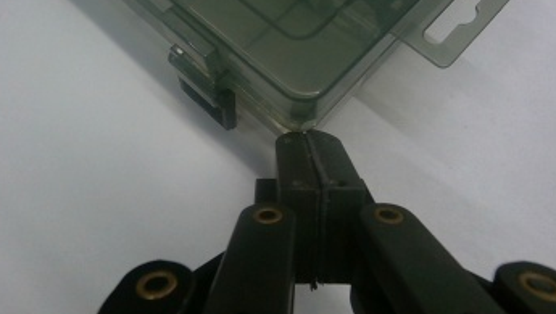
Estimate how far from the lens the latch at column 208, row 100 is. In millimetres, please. 118
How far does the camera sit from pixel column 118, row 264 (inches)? 5.0
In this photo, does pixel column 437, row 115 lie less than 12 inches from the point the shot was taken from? yes
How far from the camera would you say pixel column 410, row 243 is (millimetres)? 65
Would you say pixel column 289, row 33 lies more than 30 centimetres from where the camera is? no
